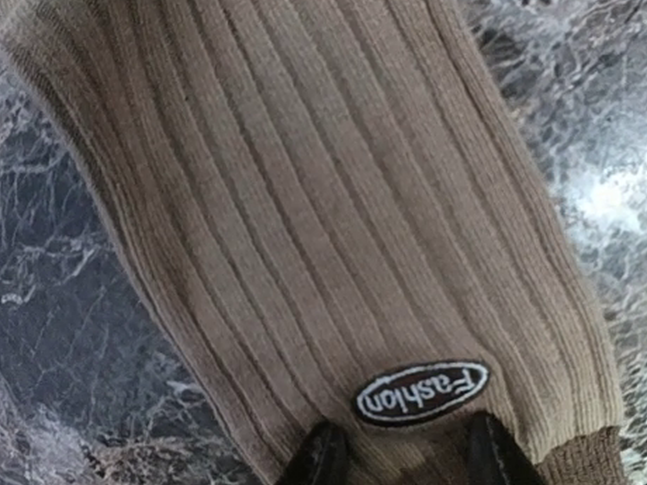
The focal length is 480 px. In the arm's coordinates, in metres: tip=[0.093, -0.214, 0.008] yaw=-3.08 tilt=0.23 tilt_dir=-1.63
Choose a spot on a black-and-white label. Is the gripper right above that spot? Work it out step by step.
Black-and-white label: at (410, 395)
Spot straight below the gripper: (407, 441)
Gap right in the image ≈ 0.001 m
Gap up in the image ≈ 0.014 m
Image right, in the arm's axes = (cos(yaw), sin(yaw)) = (cos(-3.08), sin(-3.08)) = (-0.998, -0.062)
Image up, in the arm's axes = (-sin(yaw), cos(yaw)) = (0.062, -0.998)
Move = gap right × image right + gap up × image up = 0.001 × (-0.998, -0.062) + 0.014 × (0.062, -0.998) = (0.000, -0.014) m
New position = tip + move = (0.093, -0.214) + (0.000, -0.014) = (0.093, -0.228) m
Length of the move = √(0.000² + (-0.014)²) = 0.014 m
Lined up (within 0.02 m)? 0.014 < 0.02, so yes
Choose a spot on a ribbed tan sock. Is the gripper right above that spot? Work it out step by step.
Ribbed tan sock: at (234, 28)
Spot straight below the gripper: (407, 441)
Gap right in the image ≈ -0.028 m
Gap up in the image ≈ 0.083 m
Image right, in the arm's axes = (cos(yaw), sin(yaw)) = (cos(-3.08), sin(-3.08)) = (-0.998, -0.062)
Image up, in the arm's axes = (-sin(yaw), cos(yaw)) = (0.062, -0.998)
Move = gap right × image right + gap up × image up = -0.028 × (-0.998, -0.062) + 0.083 × (0.062, -0.998) = (0.033, -0.081) m
New position = tip + move = (0.093, -0.214) + (0.033, -0.081) = (0.126, -0.295) m
Length of the move = √(0.033² + (-0.081)²) = 0.087 m
Lined up (within 0.02 m)? 0.087 ≥ 0.02, so no
